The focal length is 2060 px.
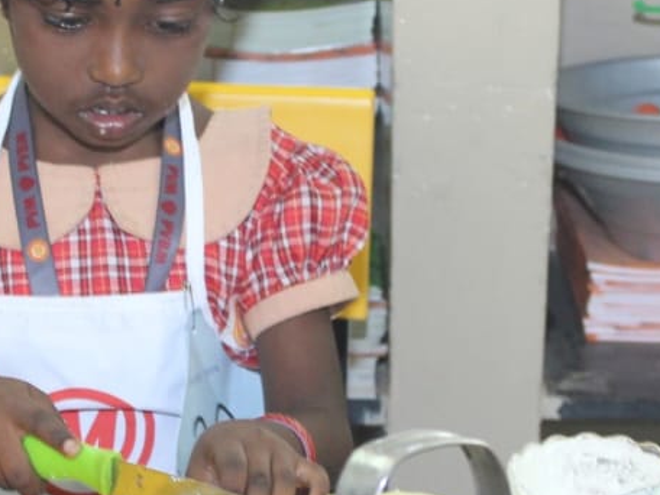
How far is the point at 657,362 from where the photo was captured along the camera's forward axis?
7.96 ft

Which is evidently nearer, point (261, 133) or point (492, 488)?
point (492, 488)

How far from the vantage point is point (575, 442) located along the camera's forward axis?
1.41 metres

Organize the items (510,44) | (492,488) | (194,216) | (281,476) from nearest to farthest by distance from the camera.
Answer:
(492,488)
(281,476)
(194,216)
(510,44)

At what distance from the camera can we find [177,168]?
1871 mm

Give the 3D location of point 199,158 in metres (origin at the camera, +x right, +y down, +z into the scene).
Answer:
(-0.12, -0.08, 1.88)

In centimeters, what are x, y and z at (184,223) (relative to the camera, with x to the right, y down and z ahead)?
(-13, -2, 185)

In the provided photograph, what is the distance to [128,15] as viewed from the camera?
1.66 meters

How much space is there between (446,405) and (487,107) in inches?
14.0

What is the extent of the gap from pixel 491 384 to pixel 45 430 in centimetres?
99

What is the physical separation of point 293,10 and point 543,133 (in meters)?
0.32

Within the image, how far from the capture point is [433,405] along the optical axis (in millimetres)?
2373

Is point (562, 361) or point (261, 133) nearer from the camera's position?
point (261, 133)

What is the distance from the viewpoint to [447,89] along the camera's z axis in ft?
7.40

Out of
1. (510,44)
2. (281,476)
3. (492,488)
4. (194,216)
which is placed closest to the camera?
(492,488)

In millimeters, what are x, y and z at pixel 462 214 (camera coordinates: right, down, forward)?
(147, -36, 2302)

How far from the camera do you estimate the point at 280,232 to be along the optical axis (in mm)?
1878

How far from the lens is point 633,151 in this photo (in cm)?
238

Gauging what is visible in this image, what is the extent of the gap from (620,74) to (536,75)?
0.39 metres

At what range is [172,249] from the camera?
1.85m

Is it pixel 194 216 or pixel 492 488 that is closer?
pixel 492 488

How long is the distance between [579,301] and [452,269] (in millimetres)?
268

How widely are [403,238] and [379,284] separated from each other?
9 centimetres
